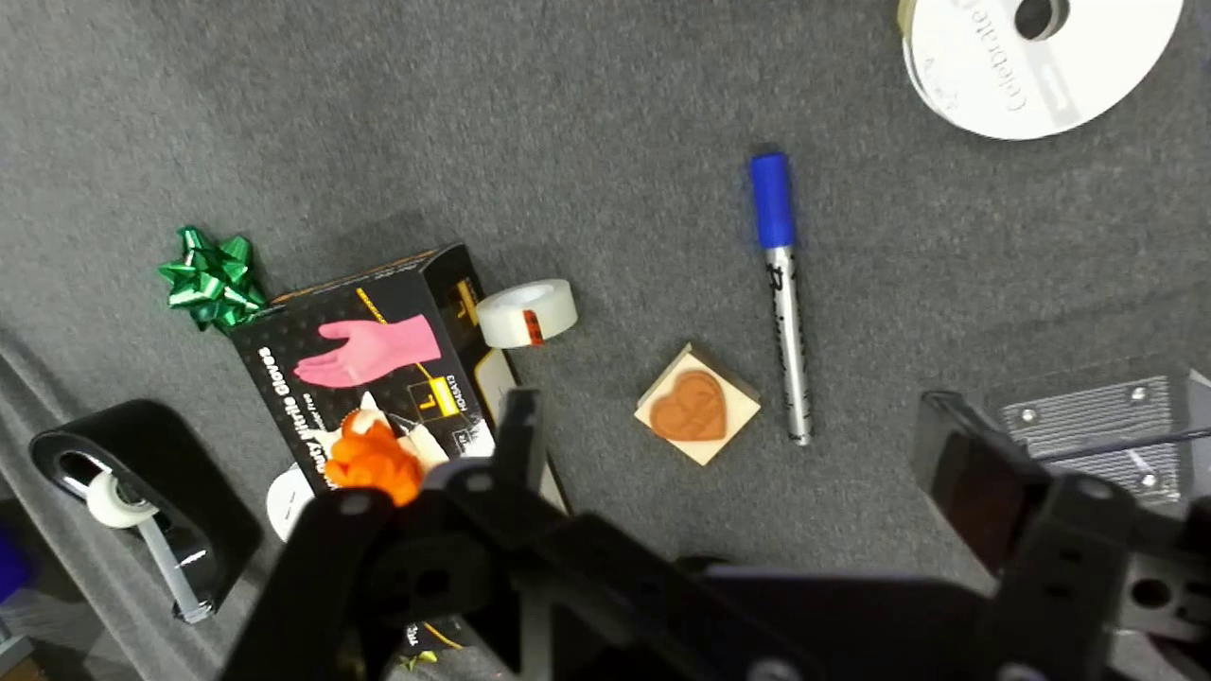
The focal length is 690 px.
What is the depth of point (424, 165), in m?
0.391
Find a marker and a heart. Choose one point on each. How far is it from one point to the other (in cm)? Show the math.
Marker: pixel (767, 166), depth ≈ 34.0 cm
Heart: pixel (692, 410), depth ≈ 39.7 cm
Gap in the image plane ≈ 12.8 cm
Depth gap = 39.7 − 34.0 = 5.7 cm
Straight-line distance = √(gap in the image plane² + depth gap²) = √(12.8² + 5.7²) = 14.0 cm
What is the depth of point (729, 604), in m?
0.078
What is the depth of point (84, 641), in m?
1.980
